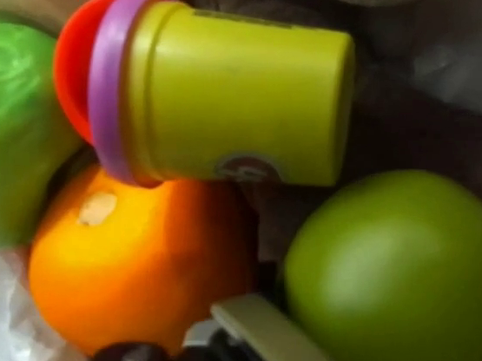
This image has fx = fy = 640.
Question: If the orange at (142, 253) tows the apple-like green fruit at (409, 282) behind it, which way is the pair heading in the image, left or right?
Answer: left

Question: Reading the image from its left edge, does the apple-like green fruit at (409, 282) come later than the orange at (142, 253)?
Answer: yes

